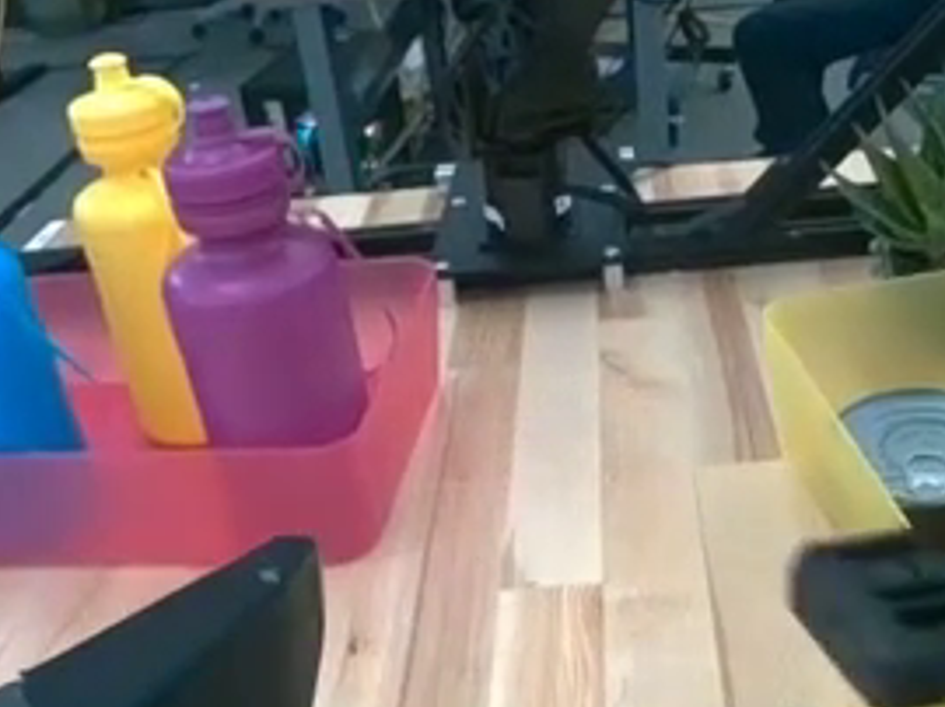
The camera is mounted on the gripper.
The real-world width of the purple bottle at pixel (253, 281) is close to 0.069 m.
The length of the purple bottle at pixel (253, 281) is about 0.144 m.
